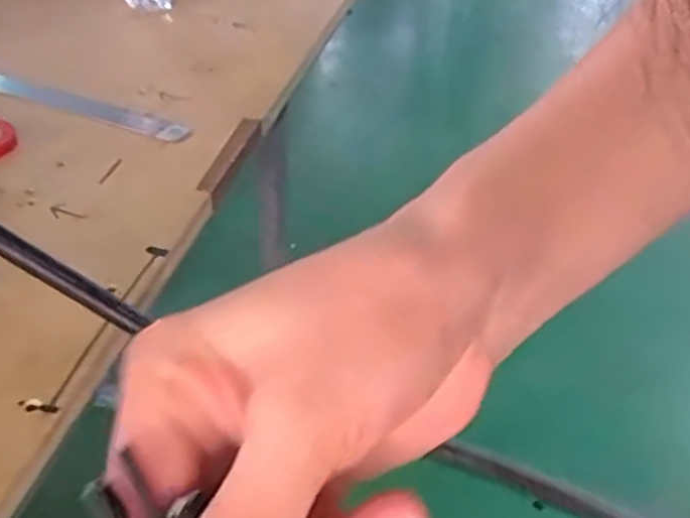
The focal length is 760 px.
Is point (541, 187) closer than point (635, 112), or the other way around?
point (541, 187)

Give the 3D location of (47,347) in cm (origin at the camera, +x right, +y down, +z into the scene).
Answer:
(-16.7, 5.0, 41.7)

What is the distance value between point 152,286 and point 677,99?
0.34 m

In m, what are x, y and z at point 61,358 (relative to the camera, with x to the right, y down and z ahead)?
(-0.158, 0.055, 0.415)

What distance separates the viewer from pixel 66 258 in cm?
51.0

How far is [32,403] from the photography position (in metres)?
0.39

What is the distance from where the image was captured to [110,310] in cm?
41.3

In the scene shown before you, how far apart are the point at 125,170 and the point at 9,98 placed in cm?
17.7

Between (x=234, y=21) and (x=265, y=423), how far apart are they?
754 millimetres

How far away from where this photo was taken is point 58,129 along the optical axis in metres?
0.62

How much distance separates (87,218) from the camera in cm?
52.1

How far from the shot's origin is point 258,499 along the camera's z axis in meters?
0.16

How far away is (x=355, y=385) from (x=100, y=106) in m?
0.54

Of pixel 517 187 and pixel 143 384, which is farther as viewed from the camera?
pixel 517 187

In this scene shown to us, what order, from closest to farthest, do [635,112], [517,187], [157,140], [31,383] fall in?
[517,187] → [635,112] → [31,383] → [157,140]

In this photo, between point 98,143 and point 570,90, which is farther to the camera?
point 98,143

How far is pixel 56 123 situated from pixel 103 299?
0.922 ft

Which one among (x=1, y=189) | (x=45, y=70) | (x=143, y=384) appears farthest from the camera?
(x=45, y=70)

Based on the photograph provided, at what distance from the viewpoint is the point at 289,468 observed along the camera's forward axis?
0.17 metres

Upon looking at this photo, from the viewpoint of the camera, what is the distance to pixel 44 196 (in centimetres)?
54.9

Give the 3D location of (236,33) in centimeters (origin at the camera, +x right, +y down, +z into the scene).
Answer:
(-12.1, -25.0, 83.4)

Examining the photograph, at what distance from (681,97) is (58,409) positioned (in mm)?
318

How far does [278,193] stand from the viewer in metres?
0.86
